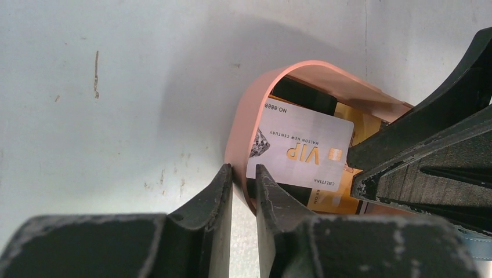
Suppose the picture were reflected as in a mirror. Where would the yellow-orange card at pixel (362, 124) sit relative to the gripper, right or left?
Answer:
left
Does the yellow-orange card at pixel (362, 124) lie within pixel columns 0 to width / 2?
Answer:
no
